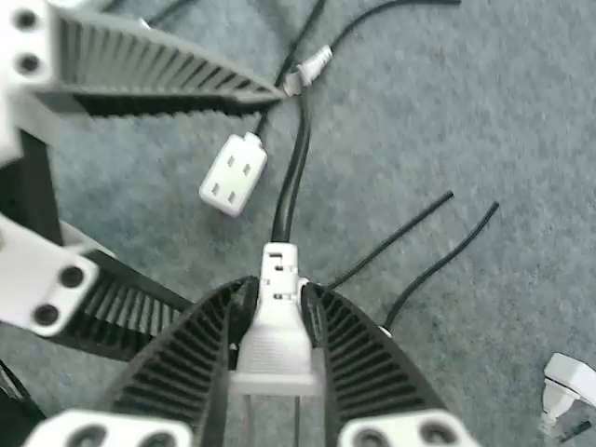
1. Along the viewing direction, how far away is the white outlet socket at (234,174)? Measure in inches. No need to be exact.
That's 11 in.
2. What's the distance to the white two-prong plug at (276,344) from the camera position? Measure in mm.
Roughly 108 mm.
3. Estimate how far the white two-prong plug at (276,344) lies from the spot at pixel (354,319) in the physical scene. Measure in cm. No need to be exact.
Roughly 2 cm in a straight line.
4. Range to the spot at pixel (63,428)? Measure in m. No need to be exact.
Estimated at 0.07 m.
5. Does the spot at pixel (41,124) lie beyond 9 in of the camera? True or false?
false
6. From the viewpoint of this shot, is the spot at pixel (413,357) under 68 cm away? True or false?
true
